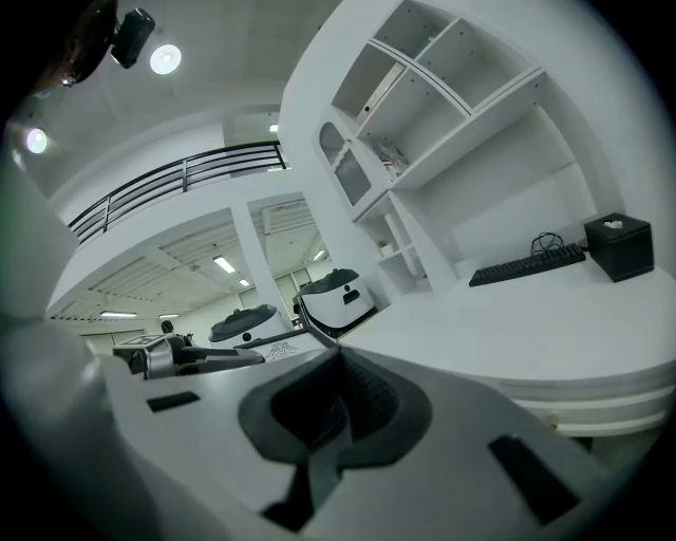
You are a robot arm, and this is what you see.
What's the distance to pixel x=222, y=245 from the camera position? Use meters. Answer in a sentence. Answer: From the viewpoint of this photo, pixel x=222, y=245 is 2.92 metres away.
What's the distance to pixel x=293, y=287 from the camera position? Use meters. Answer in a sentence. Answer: From the viewpoint of this photo, pixel x=293, y=287 is 4.77 metres away.
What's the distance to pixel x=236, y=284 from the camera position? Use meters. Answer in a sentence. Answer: From the viewpoint of this photo, pixel x=236, y=284 is 4.94 metres away.
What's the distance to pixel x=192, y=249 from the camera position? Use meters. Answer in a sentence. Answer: From the viewpoint of this photo, pixel x=192, y=249 is 2.47 metres away.
